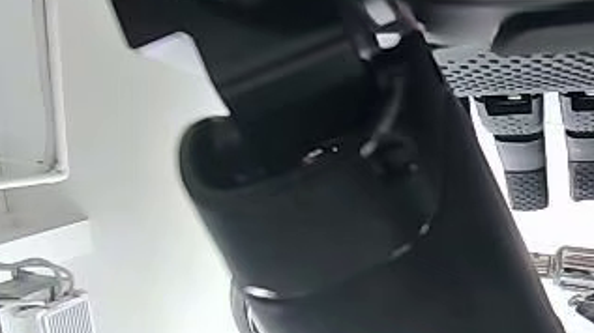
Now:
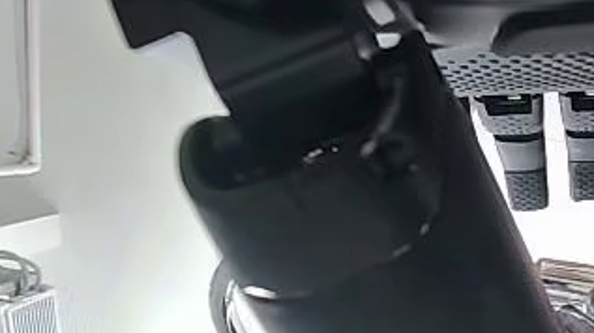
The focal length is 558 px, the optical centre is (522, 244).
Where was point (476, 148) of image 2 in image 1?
on the gripper
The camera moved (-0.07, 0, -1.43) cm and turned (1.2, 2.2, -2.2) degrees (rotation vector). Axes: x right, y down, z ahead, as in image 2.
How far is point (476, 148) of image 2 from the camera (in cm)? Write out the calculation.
In image 1: it moves with the camera, so can't triangulate
Depth by eye ≈ 6.3 cm
